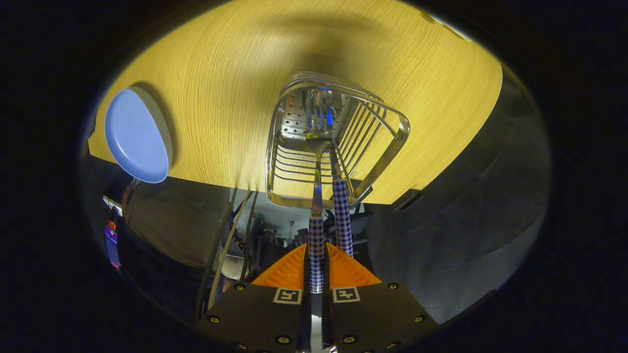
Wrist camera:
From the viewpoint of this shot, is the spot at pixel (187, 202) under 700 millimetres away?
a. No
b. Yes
b

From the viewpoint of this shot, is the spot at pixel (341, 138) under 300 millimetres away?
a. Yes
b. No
a

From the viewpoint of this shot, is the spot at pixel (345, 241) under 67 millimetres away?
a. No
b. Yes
a

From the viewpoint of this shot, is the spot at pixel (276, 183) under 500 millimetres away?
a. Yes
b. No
a

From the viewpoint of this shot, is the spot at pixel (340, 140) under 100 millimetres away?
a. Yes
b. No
b

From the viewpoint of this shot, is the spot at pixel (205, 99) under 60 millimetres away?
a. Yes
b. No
b

